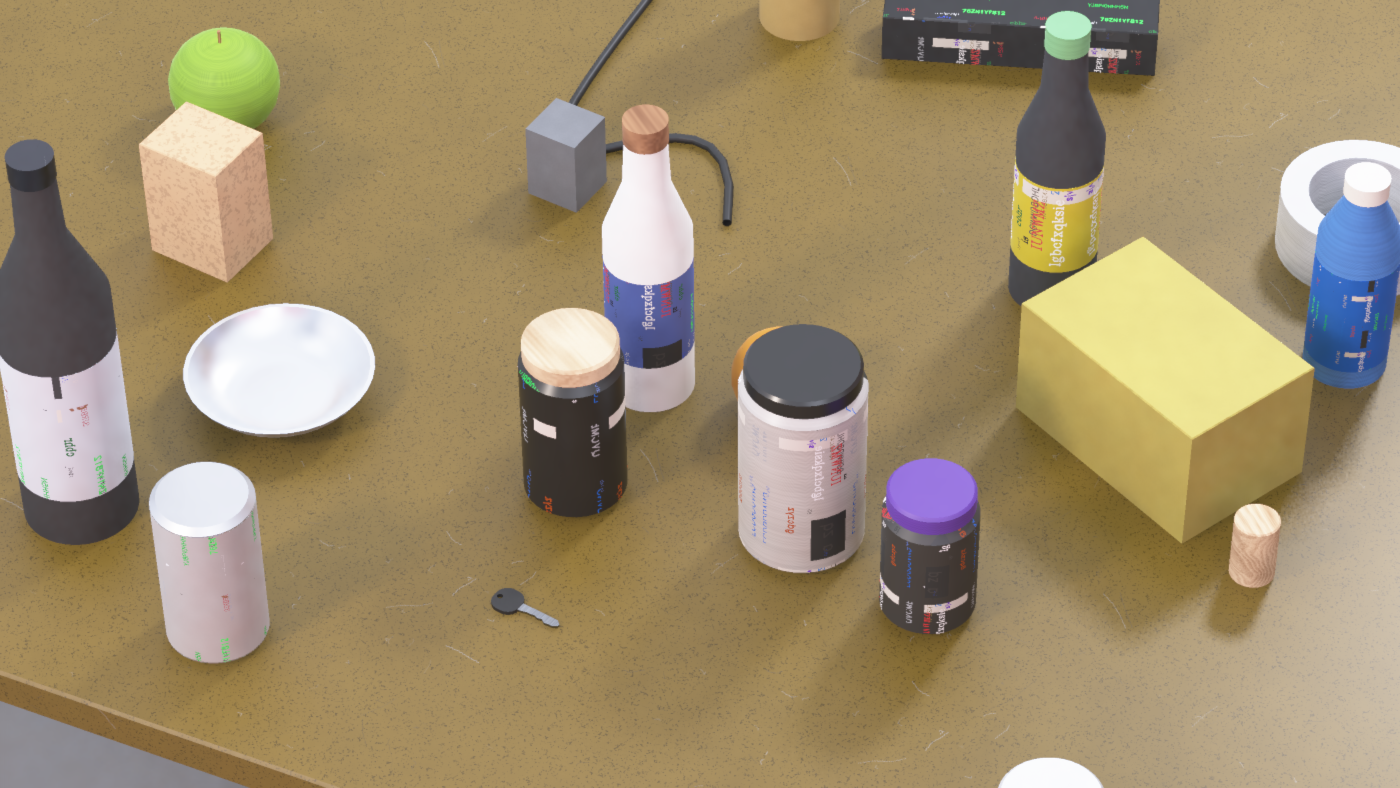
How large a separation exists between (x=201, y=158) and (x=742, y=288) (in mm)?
383

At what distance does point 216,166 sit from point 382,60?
27.2cm

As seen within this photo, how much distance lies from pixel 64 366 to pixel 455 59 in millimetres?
567

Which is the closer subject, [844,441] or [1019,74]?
[844,441]

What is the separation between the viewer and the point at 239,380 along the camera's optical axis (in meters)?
2.914

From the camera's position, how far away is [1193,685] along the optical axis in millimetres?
2709

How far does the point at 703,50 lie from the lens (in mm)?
3175

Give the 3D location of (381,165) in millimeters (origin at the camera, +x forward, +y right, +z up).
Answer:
(3082, -228, 164)

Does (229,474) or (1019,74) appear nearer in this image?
(229,474)

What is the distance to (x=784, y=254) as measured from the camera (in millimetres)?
3009

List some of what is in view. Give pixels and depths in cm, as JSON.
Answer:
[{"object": "bottle", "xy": [1354, 283], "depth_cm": 284.0}, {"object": "can", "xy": [209, 562], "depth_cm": 266.1}]

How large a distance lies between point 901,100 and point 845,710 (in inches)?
23.71

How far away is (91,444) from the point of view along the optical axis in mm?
2751

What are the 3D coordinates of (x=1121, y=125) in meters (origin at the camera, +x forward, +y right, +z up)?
(3.108, 0.305, 0.194)

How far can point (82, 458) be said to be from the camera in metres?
2.755

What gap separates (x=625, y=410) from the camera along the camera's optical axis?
279.3cm

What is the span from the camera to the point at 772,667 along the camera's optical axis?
2.723 meters

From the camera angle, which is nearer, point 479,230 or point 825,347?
point 825,347
